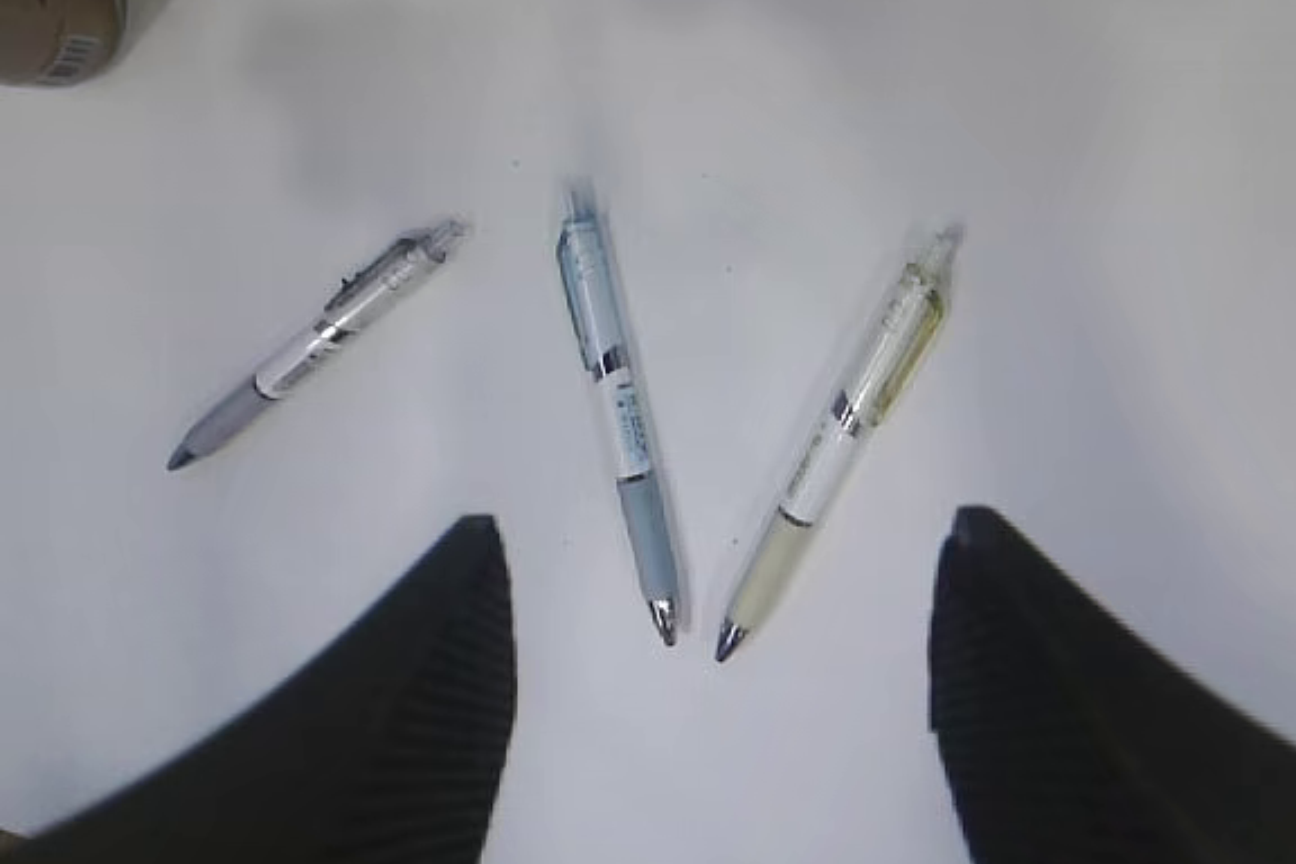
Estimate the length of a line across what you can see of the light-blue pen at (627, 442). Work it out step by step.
Actual span: about 14.6 cm
Endpoints: (569, 195), (674, 642)
Span in pixels = sqrt((674 - 569)^2 + (642 - 195)^2) = 459 px
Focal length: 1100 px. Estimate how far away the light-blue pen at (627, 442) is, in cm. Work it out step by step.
Distance = focal length * actual span / span in pixels = 1100 * 14.6 / 459 = 35.0 cm
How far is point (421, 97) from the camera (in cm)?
36.7
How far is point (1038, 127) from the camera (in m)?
0.307
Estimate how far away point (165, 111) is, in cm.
40.1
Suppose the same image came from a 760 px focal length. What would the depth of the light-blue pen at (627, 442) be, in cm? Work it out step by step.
Distance = focal length * actual span / span in pixels = 760 * 14.6 / 459 = 24.2 cm
